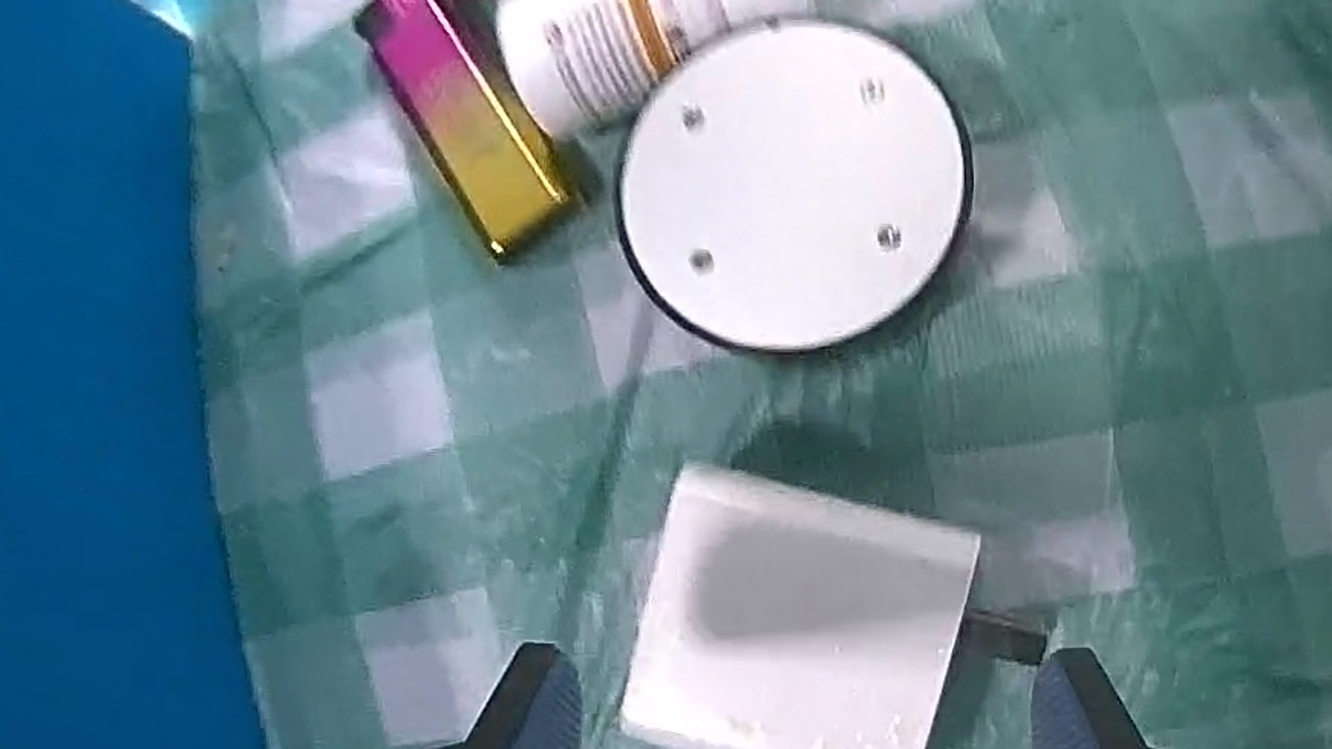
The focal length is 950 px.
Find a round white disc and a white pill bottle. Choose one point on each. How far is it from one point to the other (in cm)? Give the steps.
Round white disc: pixel (795, 175), depth ~ 15.1 cm
White pill bottle: pixel (591, 37), depth ~ 15.8 cm
Difference in the image plane ~ 4.7 cm
Depth difference = 15.8 - 15.1 = 0.7 cm
Distance = sqrt(difference in the image plane**2 + depth difference**2) = sqrt(4.7**2 + 0.7**2) = 4.8 cm
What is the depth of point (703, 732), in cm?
14.8
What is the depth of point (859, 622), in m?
0.145
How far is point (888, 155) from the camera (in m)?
0.149
